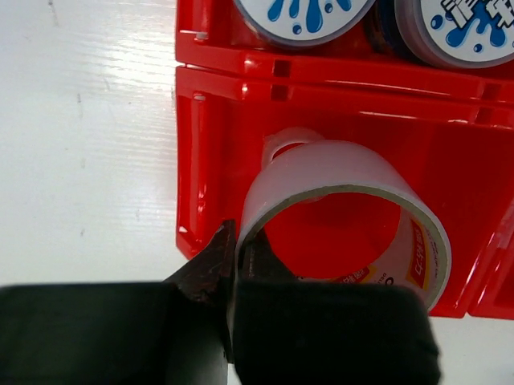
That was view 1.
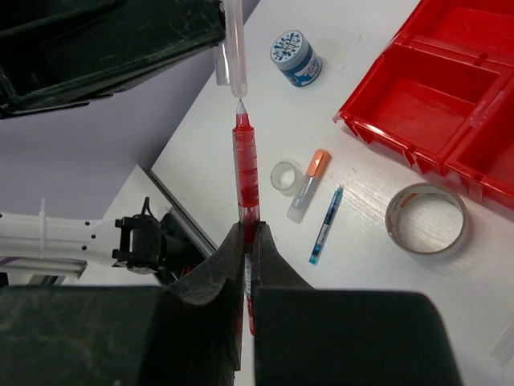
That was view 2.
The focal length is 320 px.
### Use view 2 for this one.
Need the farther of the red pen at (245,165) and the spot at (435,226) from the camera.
My answer is the spot at (435,226).

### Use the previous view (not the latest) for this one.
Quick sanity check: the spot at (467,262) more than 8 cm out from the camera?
yes

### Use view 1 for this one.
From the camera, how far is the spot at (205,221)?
20.5 cm from the camera.

